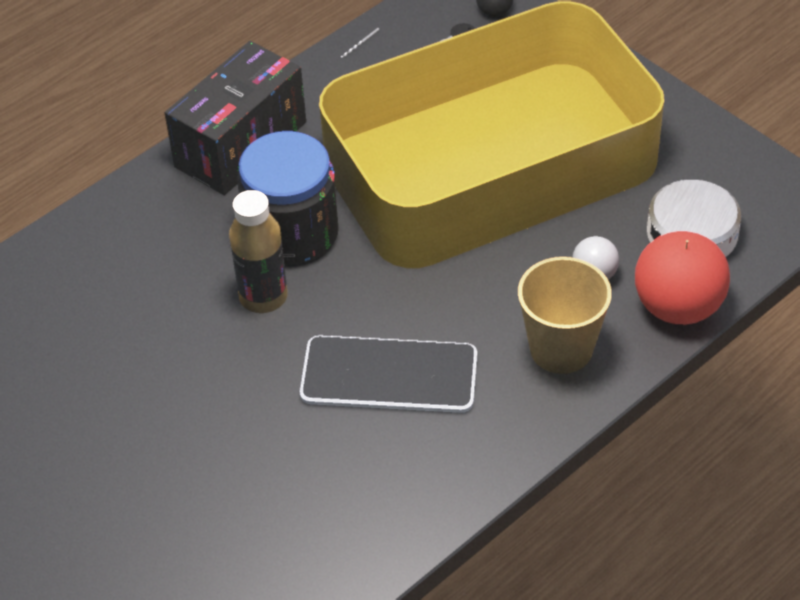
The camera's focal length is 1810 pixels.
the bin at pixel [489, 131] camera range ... 180 cm
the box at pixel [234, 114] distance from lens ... 172 cm
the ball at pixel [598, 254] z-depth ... 164 cm
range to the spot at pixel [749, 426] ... 249 cm
